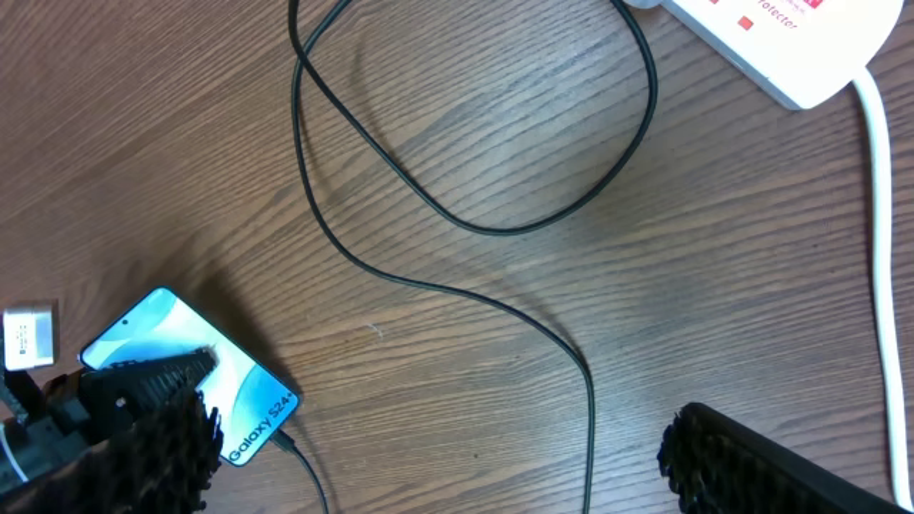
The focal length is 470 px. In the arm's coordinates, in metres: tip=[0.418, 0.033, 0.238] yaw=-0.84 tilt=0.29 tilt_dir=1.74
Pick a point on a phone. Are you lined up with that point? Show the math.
Phone: at (160, 330)
Going straight down, the gripper lands at: (540, 212)
Error right in the image ≈ -0.282 m
Error up in the image ≈ -0.095 m
Image right, in the arm's axes = (cos(yaw), sin(yaw)) = (cos(-0.84), sin(-0.84)) = (0.667, -0.745)
Image up, in the arm's axes = (-sin(yaw), cos(yaw)) = (0.745, 0.667)
Move = error right × image right + error up × image up = -0.282 × (0.667, -0.745) + (-0.095) × (0.745, 0.667) = (-0.259, 0.147) m
Goal = tip + move = (0.418, 0.033) + (-0.259, 0.147) = (0.159, 0.180) m
Length of the move = √((-0.259)² + 0.147²) = 0.298 m
Lined up (within 0.02 m)? 0.298 ≥ 0.02, so no
